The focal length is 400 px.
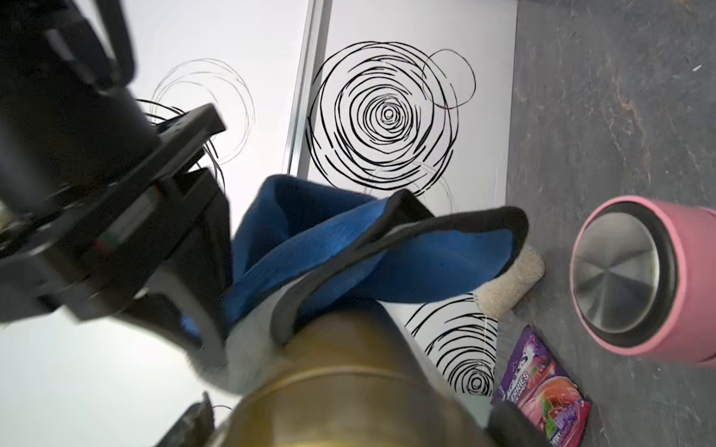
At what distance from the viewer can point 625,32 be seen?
495mm

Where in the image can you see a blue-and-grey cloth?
[370, 251]

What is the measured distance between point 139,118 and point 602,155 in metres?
0.55

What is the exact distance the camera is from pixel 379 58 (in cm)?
80.8

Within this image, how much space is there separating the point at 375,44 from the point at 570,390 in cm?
65.7

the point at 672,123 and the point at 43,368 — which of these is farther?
the point at 43,368

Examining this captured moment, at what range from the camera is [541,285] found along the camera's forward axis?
2.036 ft

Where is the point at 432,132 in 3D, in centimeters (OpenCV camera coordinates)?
(15.0, -17.6, 80.7)

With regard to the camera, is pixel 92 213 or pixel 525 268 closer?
pixel 92 213

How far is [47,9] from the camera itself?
120mm

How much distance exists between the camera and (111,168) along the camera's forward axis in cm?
13.5

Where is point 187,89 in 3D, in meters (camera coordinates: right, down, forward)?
(-0.331, -0.245, 0.750)

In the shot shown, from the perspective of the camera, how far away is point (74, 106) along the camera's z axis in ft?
0.41

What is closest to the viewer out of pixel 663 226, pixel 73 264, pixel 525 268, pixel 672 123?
pixel 73 264

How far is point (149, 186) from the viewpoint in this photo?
13.9 cm

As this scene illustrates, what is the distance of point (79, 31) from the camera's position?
0.12 meters

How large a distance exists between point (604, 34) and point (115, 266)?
2.086 feet

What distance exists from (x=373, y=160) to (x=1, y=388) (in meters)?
0.73
